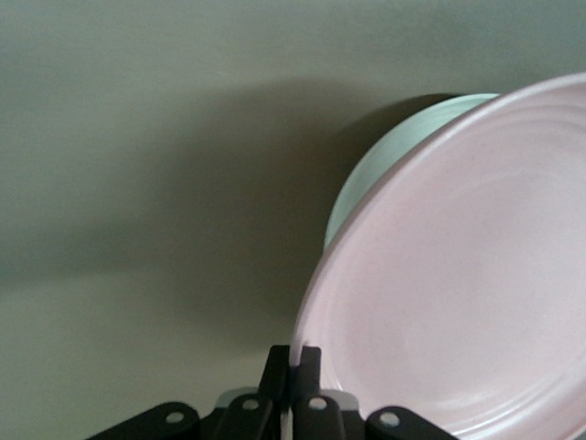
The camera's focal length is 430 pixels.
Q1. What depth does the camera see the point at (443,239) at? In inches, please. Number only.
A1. 6.1

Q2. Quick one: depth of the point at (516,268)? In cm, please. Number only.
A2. 16.6

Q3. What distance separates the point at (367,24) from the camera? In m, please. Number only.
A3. 0.246

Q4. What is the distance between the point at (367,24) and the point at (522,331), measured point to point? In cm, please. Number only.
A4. 18.2

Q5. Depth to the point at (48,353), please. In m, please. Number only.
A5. 0.303

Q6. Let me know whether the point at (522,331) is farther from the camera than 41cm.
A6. no

